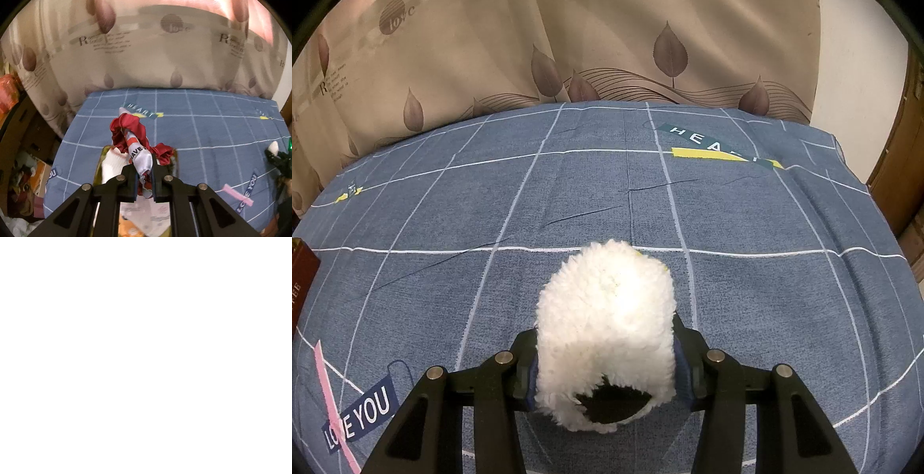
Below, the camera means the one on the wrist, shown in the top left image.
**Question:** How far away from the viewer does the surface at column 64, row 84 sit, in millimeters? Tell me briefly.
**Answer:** The camera is 411 mm from the surface at column 64, row 84.

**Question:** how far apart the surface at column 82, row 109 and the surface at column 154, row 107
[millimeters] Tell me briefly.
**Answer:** roughly 303 mm

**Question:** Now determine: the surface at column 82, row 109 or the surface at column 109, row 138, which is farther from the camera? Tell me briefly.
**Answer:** The surface at column 82, row 109 sits farther back.

